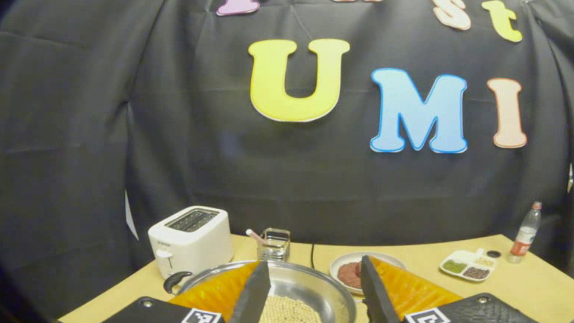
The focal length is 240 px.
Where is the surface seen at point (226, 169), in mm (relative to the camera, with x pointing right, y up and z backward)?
(-218, -33, -829)

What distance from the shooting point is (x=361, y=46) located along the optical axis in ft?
2.380

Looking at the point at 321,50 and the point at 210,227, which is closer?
the point at 210,227

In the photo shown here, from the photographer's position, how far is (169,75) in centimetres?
82.7

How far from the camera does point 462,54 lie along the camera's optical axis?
657mm

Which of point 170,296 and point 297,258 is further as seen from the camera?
point 297,258

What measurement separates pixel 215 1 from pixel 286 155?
853 millimetres

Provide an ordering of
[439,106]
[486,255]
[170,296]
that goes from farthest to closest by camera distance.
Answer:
[439,106]
[486,255]
[170,296]

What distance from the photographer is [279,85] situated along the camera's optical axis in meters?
0.771

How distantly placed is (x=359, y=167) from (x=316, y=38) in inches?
21.65

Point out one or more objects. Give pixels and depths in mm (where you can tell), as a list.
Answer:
- white toaster [189, 240]: 453 mm
- wire rack [274, 243]
- steel pot [317, 298]

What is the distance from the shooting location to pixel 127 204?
88.3 centimetres

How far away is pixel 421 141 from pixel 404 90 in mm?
217

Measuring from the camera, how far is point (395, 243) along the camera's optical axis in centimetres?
78.1

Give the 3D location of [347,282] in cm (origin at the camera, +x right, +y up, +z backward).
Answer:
(14.3, -35.4, -51.9)

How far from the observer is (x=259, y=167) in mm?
814

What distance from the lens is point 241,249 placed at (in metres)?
0.722

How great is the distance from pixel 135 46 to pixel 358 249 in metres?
1.284
